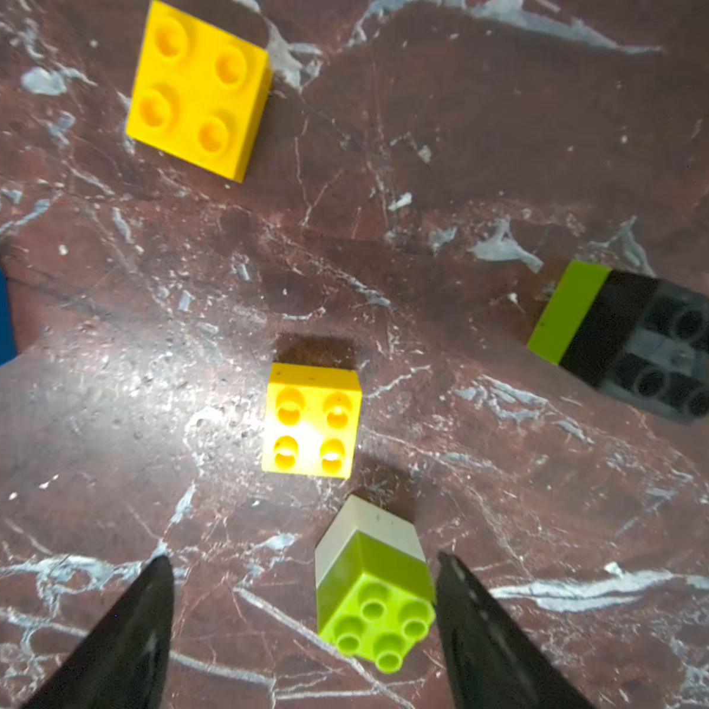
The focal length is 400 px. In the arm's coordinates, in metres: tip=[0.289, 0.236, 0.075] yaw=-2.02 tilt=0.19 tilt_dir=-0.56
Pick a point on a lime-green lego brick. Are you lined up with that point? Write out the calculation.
Lime-green lego brick: pixel (374, 592)
Going straight down, the gripper lands at: (305, 466)
Error right in the picture: about 0.023 m
Error up in the picture: about -0.034 m
Picture right, in the arm's axes = (cos(yaw), sin(yaw)) = (cos(-2.02), sin(-2.02)) = (-0.434, -0.901)
Picture up, in the arm's axes = (-sin(yaw), cos(yaw)) = (0.901, -0.434)
Move = error right * picture right + error up * picture up = 0.023 * (-0.434, -0.901) + (-0.034) * (0.901, -0.434) = (-0.041, -0.006) m
New position = tip + move = (0.289, 0.236) + (-0.041, -0.006) = (0.248, 0.230) m
Distance to move = sqrt((-0.041)^2 + (-0.006)^2) = 0.041 m
Lined up (within 0.02 m)? 0.041 >= 0.02, so no
